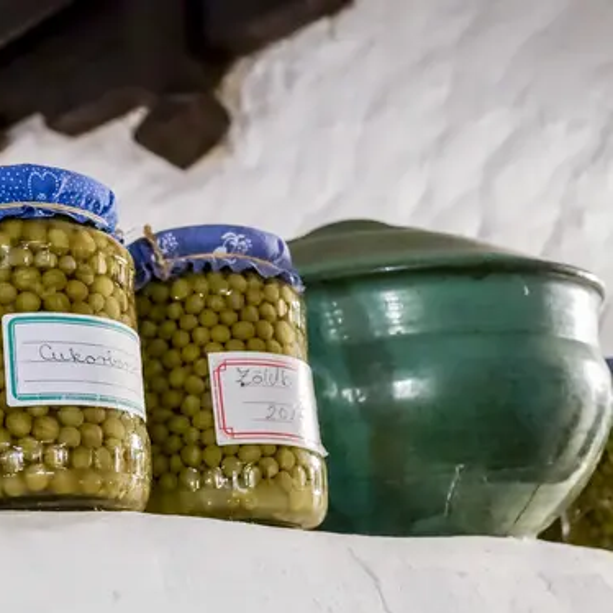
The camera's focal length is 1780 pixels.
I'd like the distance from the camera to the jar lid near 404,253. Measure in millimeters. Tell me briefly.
The distance between the lens and the jar lid near 404,253 is 893mm.
